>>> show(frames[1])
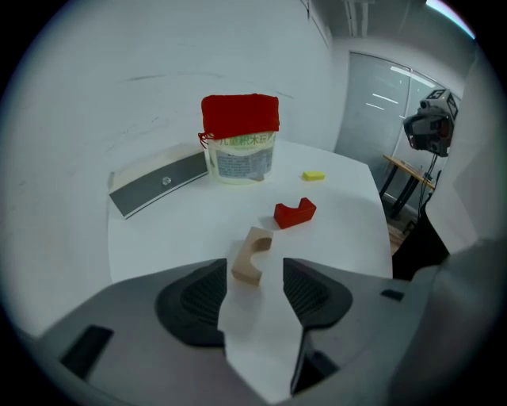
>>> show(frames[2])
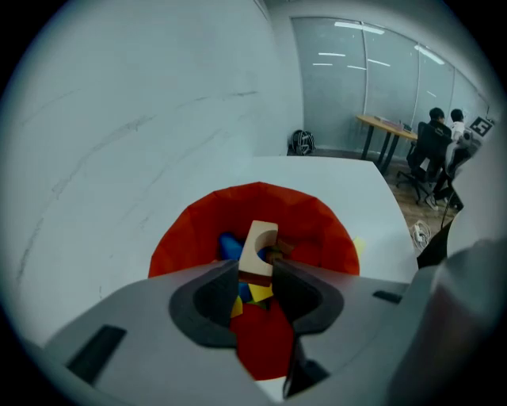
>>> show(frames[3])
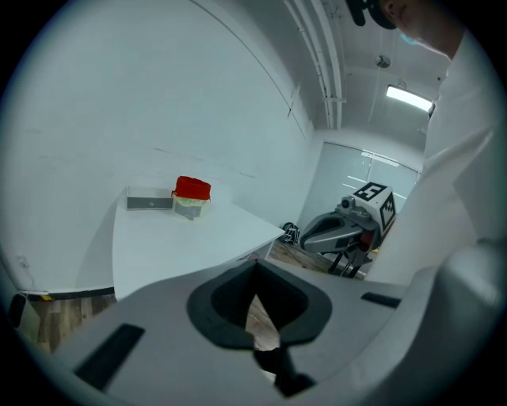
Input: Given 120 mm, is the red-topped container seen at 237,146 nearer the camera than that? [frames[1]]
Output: no
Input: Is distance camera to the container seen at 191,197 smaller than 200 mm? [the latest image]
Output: no
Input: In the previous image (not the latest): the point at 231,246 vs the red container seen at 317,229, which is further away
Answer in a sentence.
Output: The point at 231,246 is further.
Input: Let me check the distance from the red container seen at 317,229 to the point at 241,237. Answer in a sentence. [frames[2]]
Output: They're about 120 mm apart.
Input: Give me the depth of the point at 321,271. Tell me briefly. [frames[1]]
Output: Close to 62 mm.
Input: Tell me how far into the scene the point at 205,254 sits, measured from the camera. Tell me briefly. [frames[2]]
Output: Estimated at 153 mm.
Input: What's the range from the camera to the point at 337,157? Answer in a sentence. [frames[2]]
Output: The camera is 1814 mm from the point at 337,157.
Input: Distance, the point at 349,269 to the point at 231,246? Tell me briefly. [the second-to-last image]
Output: Roughly 146 mm in a straight line.
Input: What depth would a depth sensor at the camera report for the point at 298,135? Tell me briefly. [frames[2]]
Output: About 1789 mm from the camera.
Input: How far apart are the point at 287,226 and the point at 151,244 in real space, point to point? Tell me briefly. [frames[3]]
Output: ~2374 mm
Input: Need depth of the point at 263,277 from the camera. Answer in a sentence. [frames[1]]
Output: It's about 125 mm away.
